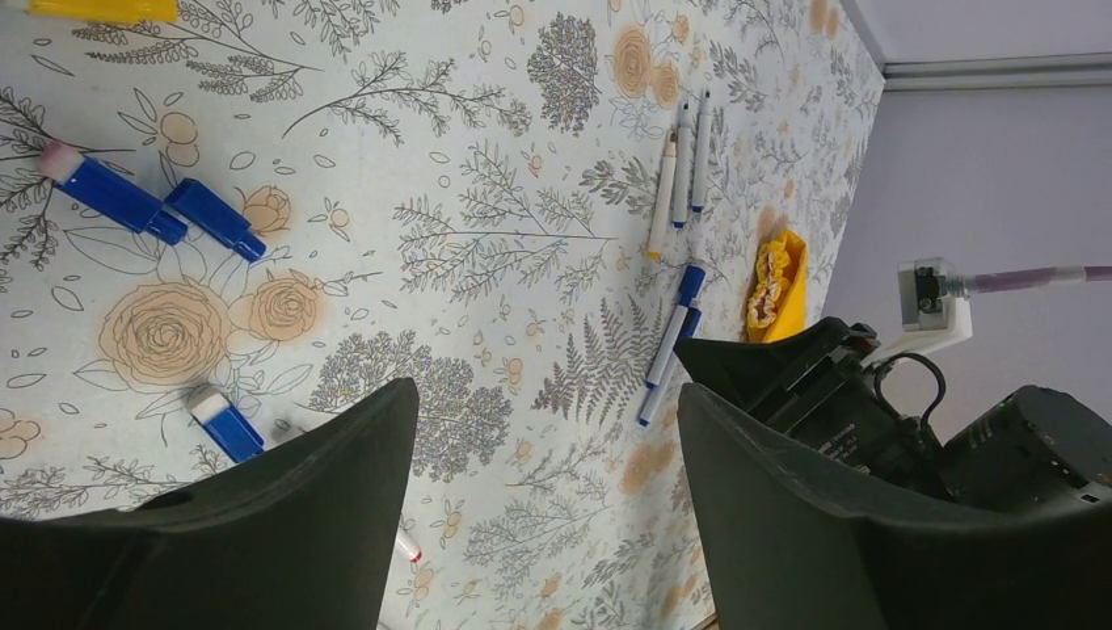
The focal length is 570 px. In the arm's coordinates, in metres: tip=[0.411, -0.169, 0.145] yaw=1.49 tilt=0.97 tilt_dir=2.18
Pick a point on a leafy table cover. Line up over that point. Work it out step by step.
Leafy table cover: at (525, 236)
Where the gripper would land: (311, 297)
Error right in the image: about 0.124 m
Error up in the image: about 0.010 m
Image right, in the arm's axes = (cos(yaw), sin(yaw)) = (cos(1.49), sin(1.49)) = (0.081, 0.997)
Image up, in the arm's axes = (-sin(yaw), cos(yaw)) = (-0.997, 0.081)
Move = error right * image right + error up * image up = 0.124 * (0.081, 0.997) + 0.010 * (-0.997, 0.081) = (0.000, 0.124) m
Goal = tip + move = (0.411, -0.169) + (0.000, 0.124) = (0.411, -0.045) m
Distance to move = sqrt(0.000^2 + 0.124^2) = 0.124 m
Lined up before moving (within 0.02 m)? 0.124 >= 0.02, so no
